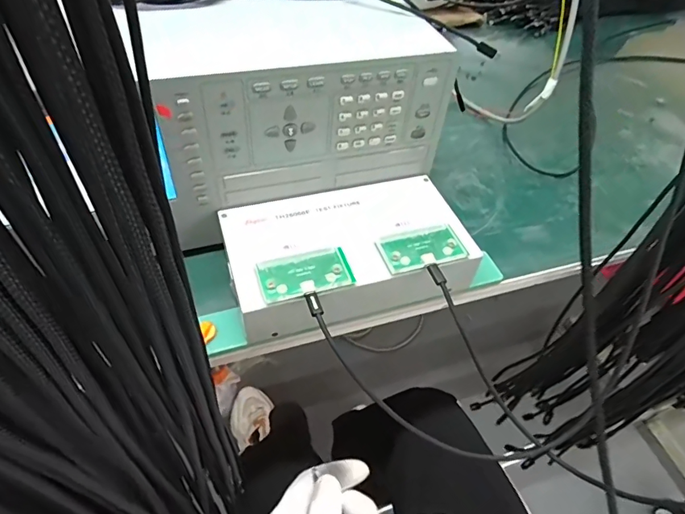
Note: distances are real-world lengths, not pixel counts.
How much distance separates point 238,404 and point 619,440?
91.1 cm

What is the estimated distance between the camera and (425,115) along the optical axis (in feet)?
1.391

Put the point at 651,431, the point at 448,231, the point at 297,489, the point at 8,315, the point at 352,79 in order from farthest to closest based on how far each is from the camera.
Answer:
the point at 651,431 → the point at 8,315 → the point at 448,231 → the point at 352,79 → the point at 297,489

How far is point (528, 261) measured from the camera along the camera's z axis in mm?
502

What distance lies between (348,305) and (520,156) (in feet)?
1.099

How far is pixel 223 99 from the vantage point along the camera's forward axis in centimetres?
34.6

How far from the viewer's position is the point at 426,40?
42.0 cm

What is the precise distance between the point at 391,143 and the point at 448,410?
1.291 feet

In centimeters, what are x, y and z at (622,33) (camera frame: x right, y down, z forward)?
(65.0, -51.9, 105.6)

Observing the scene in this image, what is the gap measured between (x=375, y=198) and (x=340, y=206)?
3.6cm

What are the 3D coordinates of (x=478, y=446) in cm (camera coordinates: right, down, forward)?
(17.8, 24.8, 59.4)

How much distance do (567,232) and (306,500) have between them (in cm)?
39.8

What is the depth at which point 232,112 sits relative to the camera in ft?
1.172

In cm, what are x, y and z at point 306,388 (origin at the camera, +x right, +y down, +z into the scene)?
(-9.2, 33.4, 115.3)

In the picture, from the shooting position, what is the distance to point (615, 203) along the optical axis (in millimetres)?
576

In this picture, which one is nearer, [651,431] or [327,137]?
[327,137]

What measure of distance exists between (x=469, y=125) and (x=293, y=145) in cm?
35.9

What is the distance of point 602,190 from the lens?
0.581 m

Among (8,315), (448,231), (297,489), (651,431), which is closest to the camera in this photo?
(297,489)

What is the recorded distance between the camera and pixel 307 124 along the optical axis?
0.388 metres

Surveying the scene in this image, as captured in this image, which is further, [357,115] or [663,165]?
[663,165]

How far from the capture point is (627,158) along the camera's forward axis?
0.637m

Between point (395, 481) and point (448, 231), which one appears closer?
point (448, 231)
